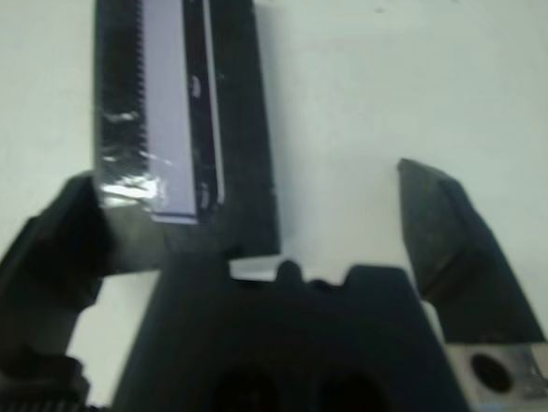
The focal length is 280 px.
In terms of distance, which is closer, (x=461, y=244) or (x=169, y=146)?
(x=461, y=244)

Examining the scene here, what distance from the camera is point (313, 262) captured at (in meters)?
0.122

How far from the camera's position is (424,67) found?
122 mm

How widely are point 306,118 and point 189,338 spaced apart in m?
0.107

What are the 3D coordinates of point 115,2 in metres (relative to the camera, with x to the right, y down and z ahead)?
(-0.063, -0.081, 0.108)

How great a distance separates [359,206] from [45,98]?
178 millimetres

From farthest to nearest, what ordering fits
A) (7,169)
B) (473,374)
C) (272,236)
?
1. (7,169)
2. (272,236)
3. (473,374)

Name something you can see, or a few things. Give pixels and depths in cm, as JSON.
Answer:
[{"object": "lid", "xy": [176, 104], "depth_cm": 10.0}]

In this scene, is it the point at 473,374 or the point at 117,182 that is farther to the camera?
the point at 117,182

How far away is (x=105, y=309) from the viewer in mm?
137

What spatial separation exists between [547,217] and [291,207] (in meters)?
0.103

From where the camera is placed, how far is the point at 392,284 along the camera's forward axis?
0.050 metres

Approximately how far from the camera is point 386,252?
11.8cm

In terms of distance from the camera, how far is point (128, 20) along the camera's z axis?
0.349 feet

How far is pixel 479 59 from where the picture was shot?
120mm

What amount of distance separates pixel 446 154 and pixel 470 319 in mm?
76

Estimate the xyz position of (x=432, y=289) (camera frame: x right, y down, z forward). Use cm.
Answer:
(4.3, 2.3, 7.6)

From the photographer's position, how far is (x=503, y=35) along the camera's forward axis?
120 mm
